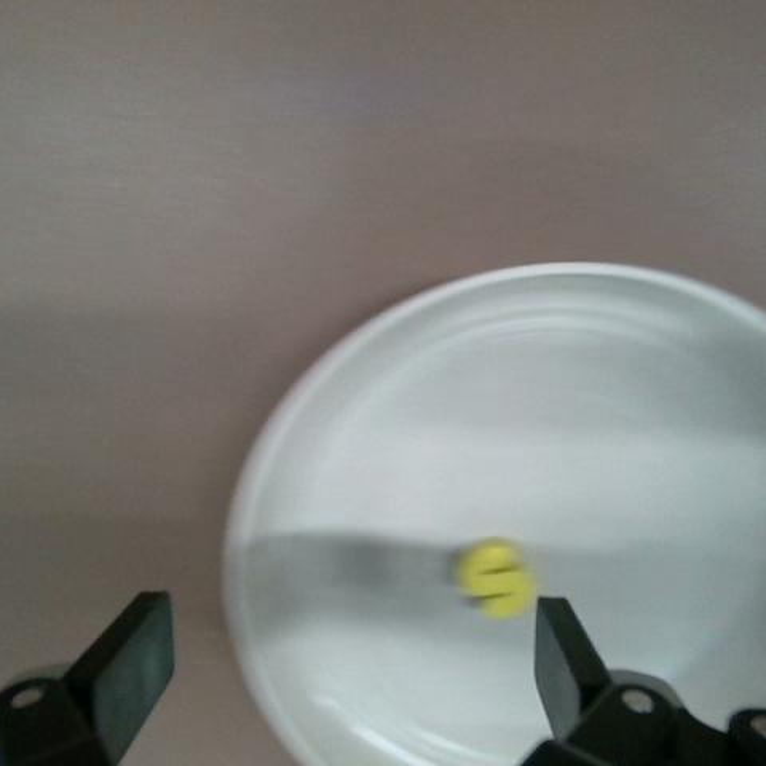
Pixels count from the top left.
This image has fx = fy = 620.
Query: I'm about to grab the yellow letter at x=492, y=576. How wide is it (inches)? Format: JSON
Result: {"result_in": 0.8}
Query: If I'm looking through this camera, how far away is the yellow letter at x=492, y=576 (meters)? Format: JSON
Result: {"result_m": 0.200}
